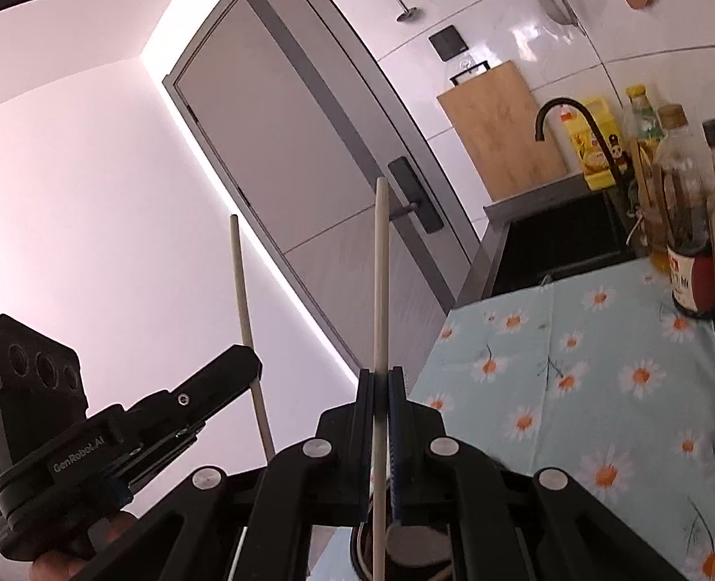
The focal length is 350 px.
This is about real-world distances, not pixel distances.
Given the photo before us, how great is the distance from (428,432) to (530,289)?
1.948 feet

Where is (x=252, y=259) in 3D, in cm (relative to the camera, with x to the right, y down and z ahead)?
(-50.1, -14.7, 162.8)

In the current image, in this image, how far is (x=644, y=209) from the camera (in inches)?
14.85

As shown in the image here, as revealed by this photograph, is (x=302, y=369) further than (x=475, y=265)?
Yes

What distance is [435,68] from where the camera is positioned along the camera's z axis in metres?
0.864

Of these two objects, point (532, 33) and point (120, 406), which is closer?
point (120, 406)

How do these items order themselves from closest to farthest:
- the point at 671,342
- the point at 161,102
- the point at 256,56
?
the point at 671,342 < the point at 256,56 < the point at 161,102

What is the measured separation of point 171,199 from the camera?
54.36 inches

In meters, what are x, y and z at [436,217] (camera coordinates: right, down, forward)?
(0.266, -0.249, 1.165)

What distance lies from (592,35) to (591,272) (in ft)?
2.093

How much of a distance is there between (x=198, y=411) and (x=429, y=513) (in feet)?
0.370

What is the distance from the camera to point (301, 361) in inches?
67.02

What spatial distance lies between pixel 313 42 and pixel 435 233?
2.646 ft

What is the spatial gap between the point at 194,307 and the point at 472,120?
1257mm

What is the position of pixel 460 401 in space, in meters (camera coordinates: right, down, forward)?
(0.145, 0.158, 0.469)

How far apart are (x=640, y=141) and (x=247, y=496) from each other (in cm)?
53.9

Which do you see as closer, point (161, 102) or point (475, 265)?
point (475, 265)

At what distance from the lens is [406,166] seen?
110.3cm

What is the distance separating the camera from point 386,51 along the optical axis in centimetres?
89.6

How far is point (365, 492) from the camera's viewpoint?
0.222 feet

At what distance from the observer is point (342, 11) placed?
2.832 feet

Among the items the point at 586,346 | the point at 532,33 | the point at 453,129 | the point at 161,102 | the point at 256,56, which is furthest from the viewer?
the point at 161,102

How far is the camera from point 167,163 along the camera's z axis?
1384 millimetres
